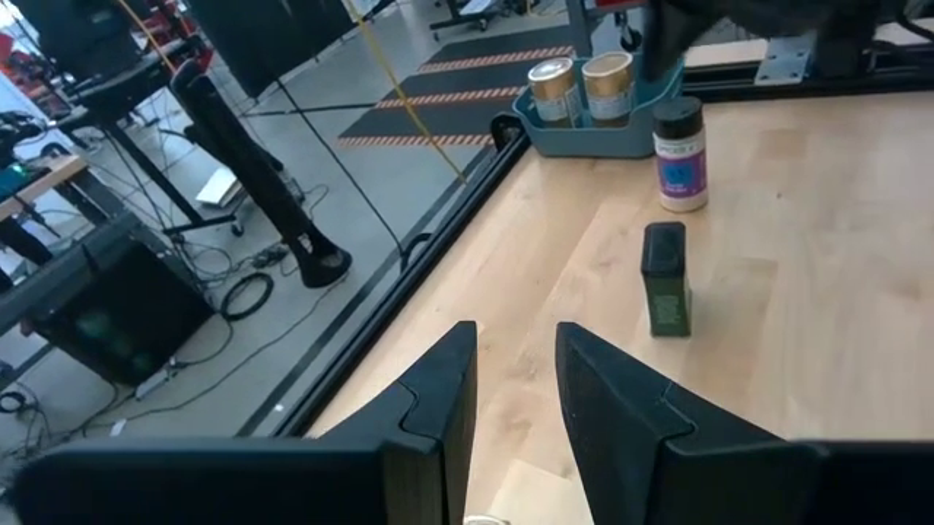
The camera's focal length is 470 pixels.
which way to nudge the arm for the purple label, left or right

Right

how far do I still have to push forward to be even with the purple label

About 37.2 centimetres

